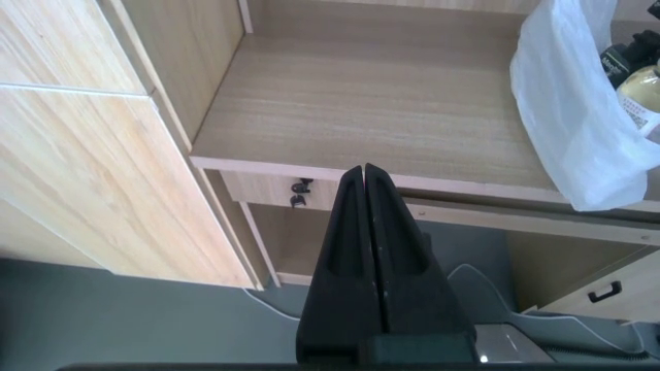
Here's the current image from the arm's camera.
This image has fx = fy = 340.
### Is the distance from the camera to the surface at (x=630, y=98) greater than the distance to the surface at (x=608, y=350)?
no

### From the camera, how far is the surface at (x=595, y=85)?
41.3cm

### What's the camera's distance to the surface at (x=273, y=353)?
105.4cm

### Next: depth of the surface at (x=238, y=277) minus depth of the surface at (x=498, y=78).
36.4cm

